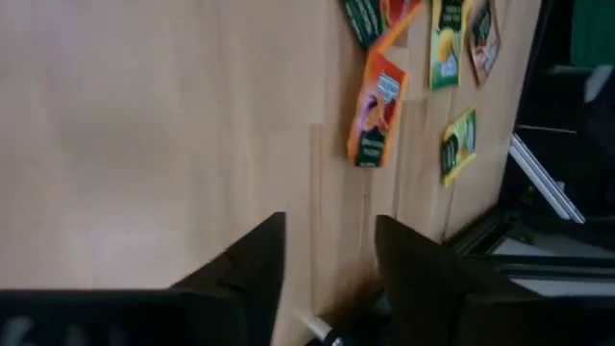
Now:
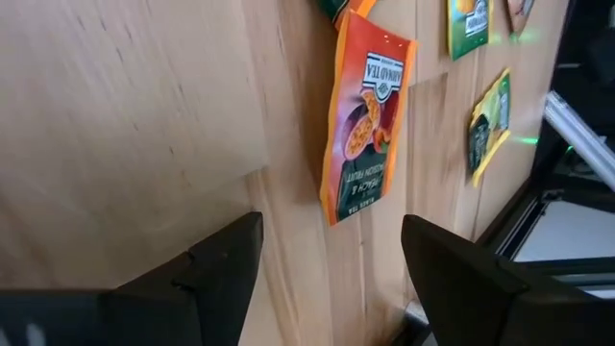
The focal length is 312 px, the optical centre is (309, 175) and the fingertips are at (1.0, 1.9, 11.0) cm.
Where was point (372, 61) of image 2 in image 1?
[383, 78]
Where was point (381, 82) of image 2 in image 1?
[386, 91]
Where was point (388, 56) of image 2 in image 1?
[392, 78]
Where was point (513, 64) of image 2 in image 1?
[479, 105]
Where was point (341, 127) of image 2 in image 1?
[362, 109]
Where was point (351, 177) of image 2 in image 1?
[364, 141]
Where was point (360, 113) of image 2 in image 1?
[373, 105]
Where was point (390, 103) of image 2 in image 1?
[390, 105]
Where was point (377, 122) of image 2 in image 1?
[381, 114]
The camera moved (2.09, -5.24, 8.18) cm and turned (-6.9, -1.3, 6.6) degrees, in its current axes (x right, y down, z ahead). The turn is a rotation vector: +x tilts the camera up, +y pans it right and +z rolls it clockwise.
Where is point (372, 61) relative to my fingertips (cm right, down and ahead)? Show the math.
Match in image 1: (383, 78)
Lens distortion: small
Corrected for the turn = (383, 78) rotated by (6.9, 1.3, -6.6) degrees = (380, 25)
Shift in y = 25 - 61 = -36 px
Pixels from centre = 25 - 175 = -150 px
Depth = (focal length · move down - pixels from centre · move ahead) / shift = (312 · (-5.24) - (-150) · 8.18) / (-36) = (-1634.88 - (-1227)) / (-36) = -407.88 / (-36) = 11.3 cm
Right of the camera = (x - centre x) · depth / focal length = (372 - 309) · 11.3 / 312 = 2.3 cm
Down from the camera = (y - centre y) · depth / focal length = (61 - 175) · 11.3 / 312 = -4.1 cm
From the fingertips = (right, down, depth) - fingertips = (2.3, -4.1, 11.3) - (1.0, 1.9, 11.0) = (1.3, -6.0, 0.3) cm
Would the fingertips close on that exact spot? no
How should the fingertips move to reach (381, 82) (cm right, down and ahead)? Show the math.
Match in image 1: (386, 91)
Lens distortion: small
Corrected for the turn = (386, 91) rotated by (6.9, 1.3, -6.6) degrees = (384, 39)
Shift in y = 39 - 82 = -43 px
Pixels from centre = 39 - 175 = -136 px
Depth = (focal length · move down - pixels from centre · move ahead) / shift = (312 · (-5.24) - (-136) · 8.18) / (-43) = (-1634.88 - (-1112.48)) / (-43) = -522.4 / (-43) = 12.1 cm
Right of the camera = (x - centre x) · depth / focal length = (381 - 309) · 12.1 / 312 = 2.8 cm
Down from the camera = (y - centre y) · depth / focal length = (82 - 175) · 12.1 / 312 = -3.6 cm
From the fingertips = (right, down, depth) - fingertips = (2.8, -3.6, 12.1) - (1.0, 1.9, 11.0) = (1.8, -5.5, 1.1) cm
Would the fingertips close on that exact spot? no
